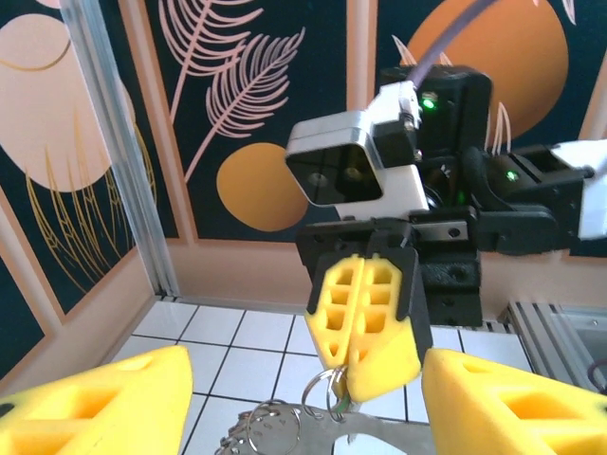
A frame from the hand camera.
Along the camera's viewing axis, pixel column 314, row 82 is 58.8 centimetres out.
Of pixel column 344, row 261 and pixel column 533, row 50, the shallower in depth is pixel column 344, row 261.
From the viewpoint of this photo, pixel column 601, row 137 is 55.6 centimetres away.
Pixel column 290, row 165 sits 18.8 centimetres from the camera.
